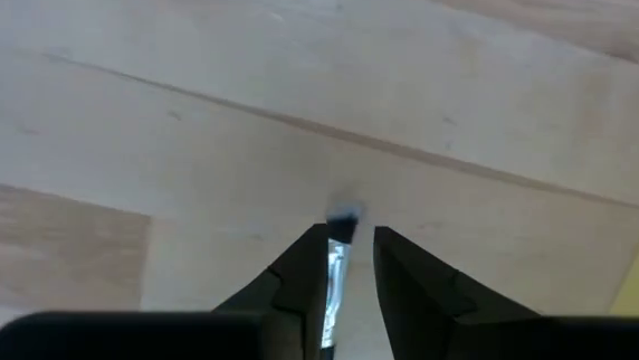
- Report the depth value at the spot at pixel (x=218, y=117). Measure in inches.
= 4.5
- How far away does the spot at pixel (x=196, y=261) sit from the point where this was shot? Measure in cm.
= 12.9
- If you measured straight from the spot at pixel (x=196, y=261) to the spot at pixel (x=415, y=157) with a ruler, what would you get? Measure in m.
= 0.085
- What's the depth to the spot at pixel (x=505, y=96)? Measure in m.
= 0.118
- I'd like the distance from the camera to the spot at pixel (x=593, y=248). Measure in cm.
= 13.6
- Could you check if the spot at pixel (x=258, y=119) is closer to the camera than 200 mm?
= Yes.
